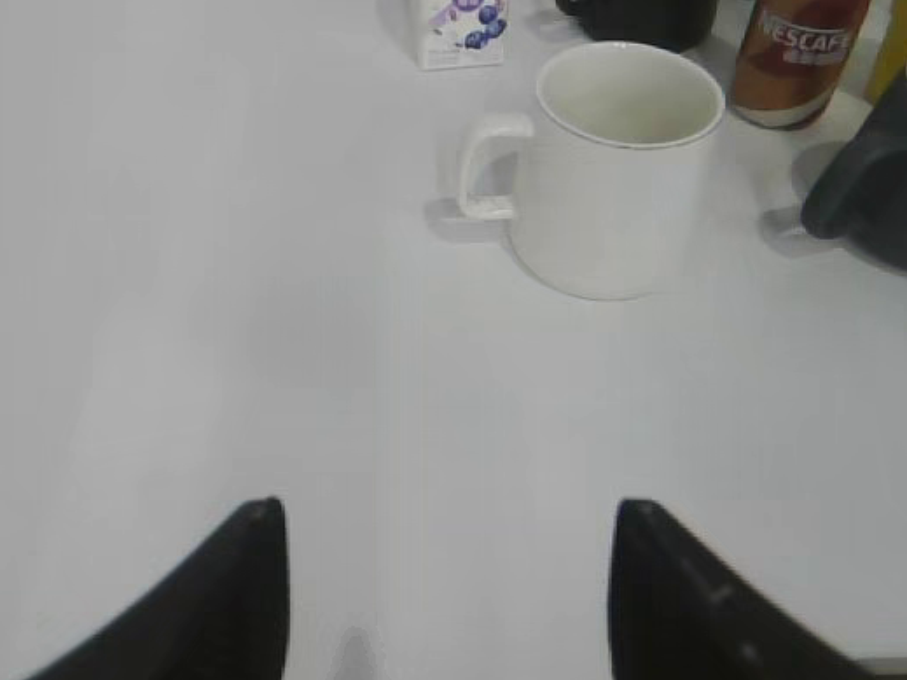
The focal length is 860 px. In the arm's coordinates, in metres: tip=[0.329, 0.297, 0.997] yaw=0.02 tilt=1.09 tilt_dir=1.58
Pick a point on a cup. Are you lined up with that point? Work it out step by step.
Cup: pixel (605, 203)
Going straight down, the gripper lands: below the picture
Error right in the picture ≈ 0.075 m
Error up in the picture ≈ 0.234 m
Picture right, in the arm's axes = (cos(yaw), sin(yaw)) = (cos(0.02), sin(0.02)) = (1.000, 0.020)
Picture up, in the arm's axes = (-sin(yaw), cos(yaw)) = (-0.020, 1.000)
Move = error right × picture right + error up × picture up = 0.075 × (1.000, 0.020) + 0.234 × (-0.020, 1.000) = (0.070, 0.236) m
New position = tip + move = (0.329, 0.297) + (0.070, 0.236) = (0.399, 0.533) m
Length of the move = √(0.070² + 0.236²) = 0.246 m
Lined up (within 0.02 m)? 0.246 ≥ 0.02, so no
